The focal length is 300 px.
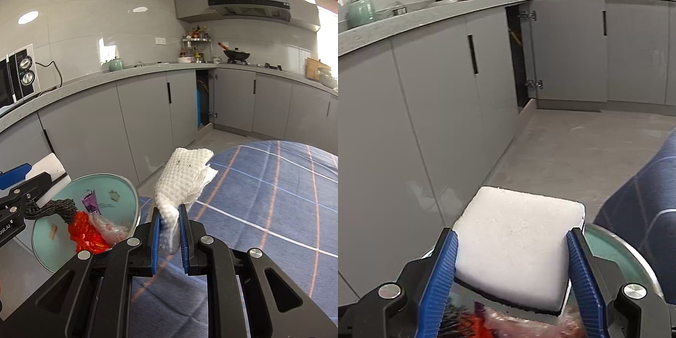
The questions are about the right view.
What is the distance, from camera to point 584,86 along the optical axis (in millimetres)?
1761

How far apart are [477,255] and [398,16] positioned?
674 mm

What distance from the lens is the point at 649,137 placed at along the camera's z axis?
1508 mm

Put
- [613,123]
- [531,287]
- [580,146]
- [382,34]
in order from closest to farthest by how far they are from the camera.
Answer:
[531,287], [382,34], [580,146], [613,123]

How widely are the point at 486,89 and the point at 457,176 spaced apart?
1.251 feet

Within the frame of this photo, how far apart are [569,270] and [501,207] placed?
4.4 centimetres

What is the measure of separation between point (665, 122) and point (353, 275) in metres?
1.772

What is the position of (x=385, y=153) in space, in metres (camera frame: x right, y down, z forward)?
(-0.294, -0.037, 0.673)

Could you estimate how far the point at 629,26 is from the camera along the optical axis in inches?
57.06

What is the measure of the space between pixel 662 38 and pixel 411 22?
4.653 feet

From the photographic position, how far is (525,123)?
176.6 cm

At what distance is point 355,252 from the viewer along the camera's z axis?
59.6 cm

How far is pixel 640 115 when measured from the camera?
1.730 m

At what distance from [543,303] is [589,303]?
0.027 m

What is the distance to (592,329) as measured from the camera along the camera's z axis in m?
0.071

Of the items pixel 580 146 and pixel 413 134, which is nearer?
pixel 413 134

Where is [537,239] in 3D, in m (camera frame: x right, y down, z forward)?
(0.013, 0.029, 0.121)

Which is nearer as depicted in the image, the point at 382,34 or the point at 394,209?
the point at 382,34

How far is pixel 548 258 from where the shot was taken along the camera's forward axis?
4.49 inches

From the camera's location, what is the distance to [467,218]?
132mm

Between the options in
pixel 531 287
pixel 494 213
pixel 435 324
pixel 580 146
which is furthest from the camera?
pixel 580 146

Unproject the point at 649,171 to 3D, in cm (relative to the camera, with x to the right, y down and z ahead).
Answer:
(16.5, 0.4, 31.7)

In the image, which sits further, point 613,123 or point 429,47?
point 613,123
